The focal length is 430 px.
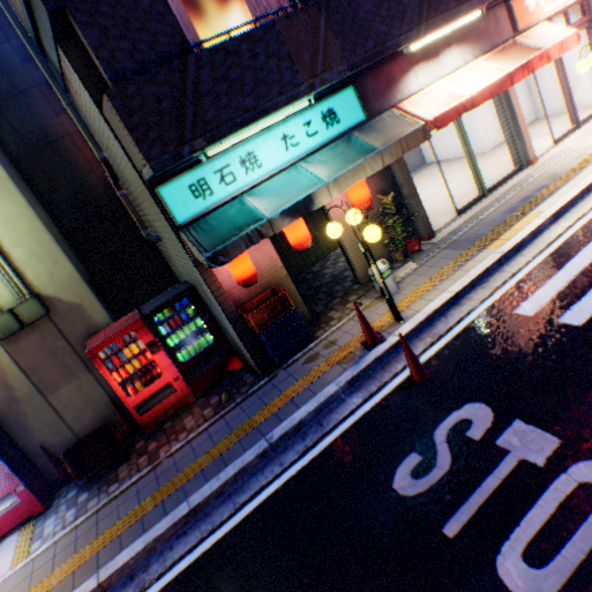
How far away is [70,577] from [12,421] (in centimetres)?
355

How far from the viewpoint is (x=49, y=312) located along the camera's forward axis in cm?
814

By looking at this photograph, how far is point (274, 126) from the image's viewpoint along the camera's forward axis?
776cm

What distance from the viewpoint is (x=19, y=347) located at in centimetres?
835

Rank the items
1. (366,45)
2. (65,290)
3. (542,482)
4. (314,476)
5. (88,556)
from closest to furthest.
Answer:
(542,482) < (314,476) < (88,556) < (366,45) < (65,290)

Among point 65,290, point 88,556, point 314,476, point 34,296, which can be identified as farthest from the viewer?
point 65,290

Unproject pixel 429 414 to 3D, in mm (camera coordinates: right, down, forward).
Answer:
(1799, 1569, 5911)

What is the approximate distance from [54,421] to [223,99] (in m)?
7.03

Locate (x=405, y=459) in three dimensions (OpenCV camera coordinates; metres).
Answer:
(1.36, 1.99, 5.48)

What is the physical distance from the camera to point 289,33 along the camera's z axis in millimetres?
6606

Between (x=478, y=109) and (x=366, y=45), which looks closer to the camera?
(x=366, y=45)

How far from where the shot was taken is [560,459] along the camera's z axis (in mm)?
4528

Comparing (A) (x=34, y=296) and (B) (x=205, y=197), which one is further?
(A) (x=34, y=296)

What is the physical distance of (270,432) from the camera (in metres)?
6.91

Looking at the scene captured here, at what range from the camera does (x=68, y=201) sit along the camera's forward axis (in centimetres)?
1049

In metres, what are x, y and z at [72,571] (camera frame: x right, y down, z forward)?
(-3.14, 3.82, 6.38)

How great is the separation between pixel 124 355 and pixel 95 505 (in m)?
2.53

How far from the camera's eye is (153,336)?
27.7 ft

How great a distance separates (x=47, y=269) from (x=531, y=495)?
849 centimetres

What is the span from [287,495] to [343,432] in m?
1.16

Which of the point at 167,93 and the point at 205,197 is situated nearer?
the point at 167,93

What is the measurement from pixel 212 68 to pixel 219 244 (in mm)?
2713

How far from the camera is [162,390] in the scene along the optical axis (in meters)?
8.73
